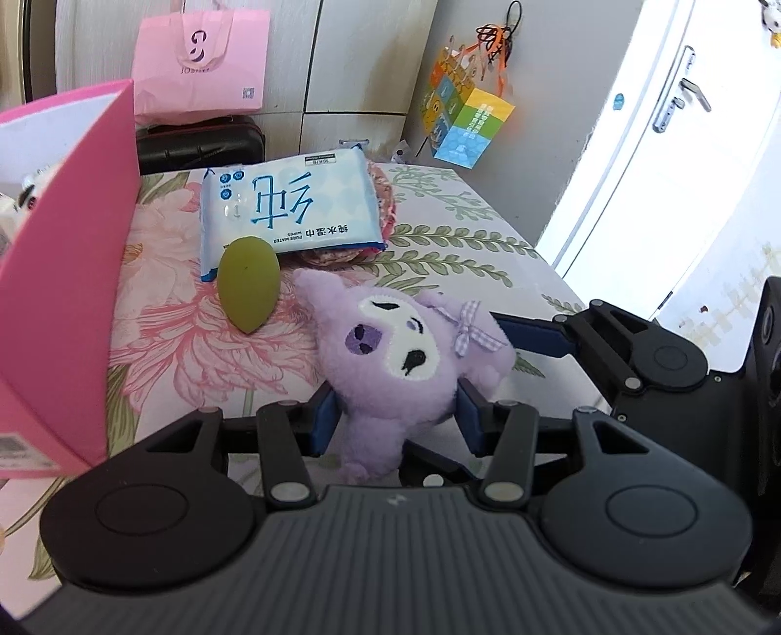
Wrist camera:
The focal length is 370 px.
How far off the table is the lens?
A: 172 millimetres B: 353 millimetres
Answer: A: 172 millimetres
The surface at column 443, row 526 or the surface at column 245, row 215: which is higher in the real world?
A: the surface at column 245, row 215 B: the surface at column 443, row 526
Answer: B: the surface at column 443, row 526
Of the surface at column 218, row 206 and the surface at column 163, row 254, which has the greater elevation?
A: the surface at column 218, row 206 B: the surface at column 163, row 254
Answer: A: the surface at column 218, row 206
